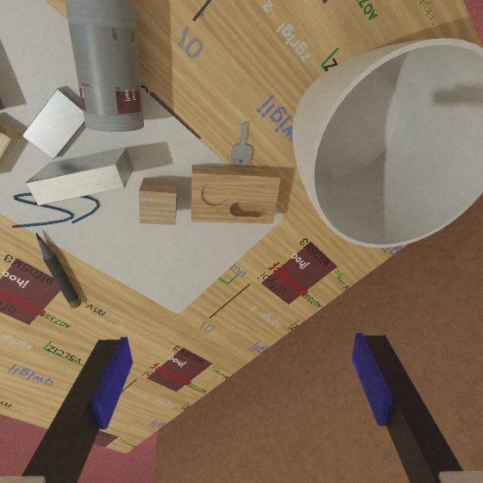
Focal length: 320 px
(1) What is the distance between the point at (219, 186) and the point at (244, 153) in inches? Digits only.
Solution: 2.1
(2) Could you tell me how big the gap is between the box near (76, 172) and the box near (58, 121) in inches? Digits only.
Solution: 0.2
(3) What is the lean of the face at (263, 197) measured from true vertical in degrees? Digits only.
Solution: 90
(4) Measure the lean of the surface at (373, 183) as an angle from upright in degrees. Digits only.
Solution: 12
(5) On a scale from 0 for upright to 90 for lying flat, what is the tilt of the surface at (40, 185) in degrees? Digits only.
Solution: 90
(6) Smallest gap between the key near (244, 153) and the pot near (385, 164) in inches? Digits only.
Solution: 2.0
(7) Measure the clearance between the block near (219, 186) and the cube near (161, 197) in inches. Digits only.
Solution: 0.7
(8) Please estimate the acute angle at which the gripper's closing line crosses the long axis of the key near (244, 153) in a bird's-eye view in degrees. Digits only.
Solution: 81
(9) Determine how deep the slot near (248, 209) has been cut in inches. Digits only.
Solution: 0.6
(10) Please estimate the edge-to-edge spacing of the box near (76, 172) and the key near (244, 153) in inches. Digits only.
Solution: 4.8
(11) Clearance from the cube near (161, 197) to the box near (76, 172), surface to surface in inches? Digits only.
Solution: 0.6
